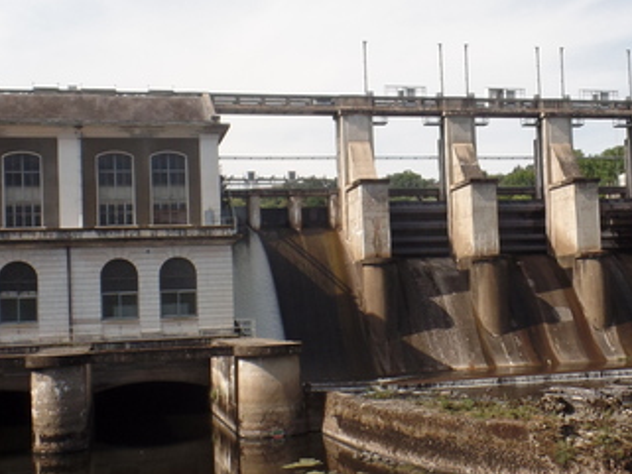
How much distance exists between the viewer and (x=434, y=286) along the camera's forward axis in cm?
3368

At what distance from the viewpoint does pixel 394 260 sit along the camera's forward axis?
33.2 metres

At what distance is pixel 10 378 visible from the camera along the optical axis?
24.3 m

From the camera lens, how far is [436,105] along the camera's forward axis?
122 feet

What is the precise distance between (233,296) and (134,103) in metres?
7.25

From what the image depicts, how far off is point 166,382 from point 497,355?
1093 cm

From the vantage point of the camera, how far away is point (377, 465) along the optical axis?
18980 millimetres

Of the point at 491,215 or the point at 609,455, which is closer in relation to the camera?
the point at 609,455

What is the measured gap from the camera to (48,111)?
31240 millimetres

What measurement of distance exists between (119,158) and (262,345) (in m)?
10.4

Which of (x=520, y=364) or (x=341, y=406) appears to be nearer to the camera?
(x=341, y=406)

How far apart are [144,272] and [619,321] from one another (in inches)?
657

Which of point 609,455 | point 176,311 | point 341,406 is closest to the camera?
point 609,455

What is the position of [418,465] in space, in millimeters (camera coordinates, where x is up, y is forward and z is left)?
(-4412, 18164, -1994)

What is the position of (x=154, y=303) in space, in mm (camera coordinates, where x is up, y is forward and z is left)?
(-1984, 28870, 4631)

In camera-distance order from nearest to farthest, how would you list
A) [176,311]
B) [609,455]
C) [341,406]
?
[609,455], [341,406], [176,311]

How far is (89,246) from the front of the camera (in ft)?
94.7

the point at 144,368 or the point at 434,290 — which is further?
the point at 434,290

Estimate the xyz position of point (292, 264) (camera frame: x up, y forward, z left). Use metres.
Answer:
(-0.97, 33.32, 0.73)

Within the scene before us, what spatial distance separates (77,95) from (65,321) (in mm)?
8795

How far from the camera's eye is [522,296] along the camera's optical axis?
33891 mm

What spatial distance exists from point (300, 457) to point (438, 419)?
12.5 feet

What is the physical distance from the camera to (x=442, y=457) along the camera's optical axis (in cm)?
1770
